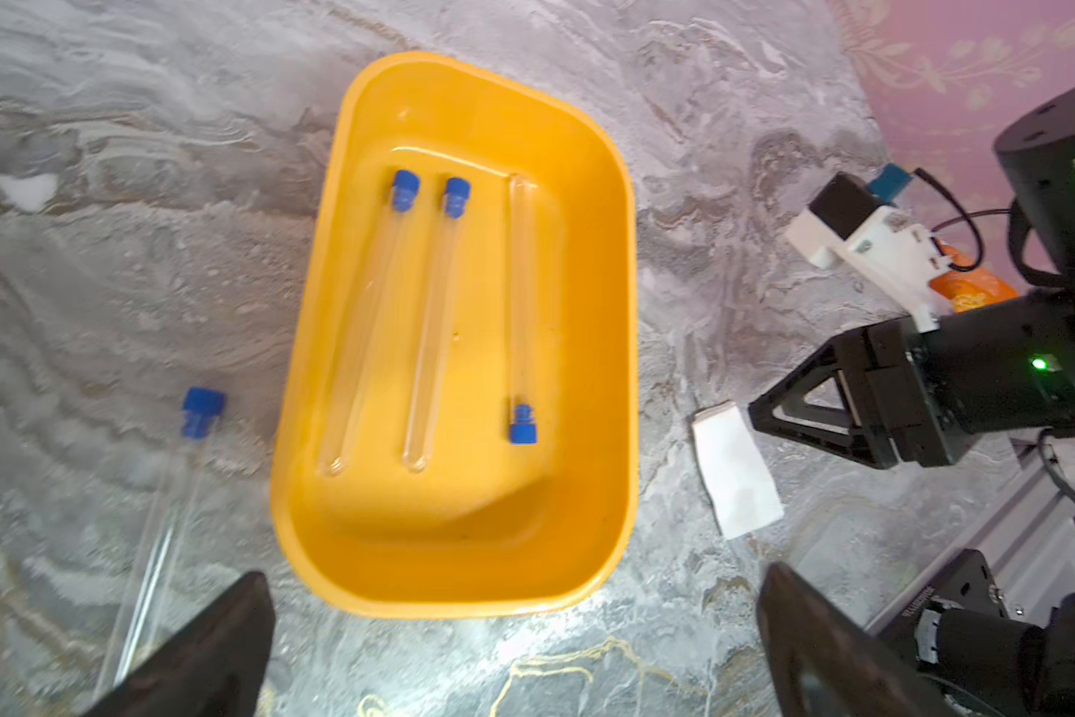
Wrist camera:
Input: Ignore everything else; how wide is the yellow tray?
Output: Roughly 163mm.
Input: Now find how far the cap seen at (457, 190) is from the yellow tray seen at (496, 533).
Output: Roughly 185mm.
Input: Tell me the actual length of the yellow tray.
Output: Roughly 243mm.
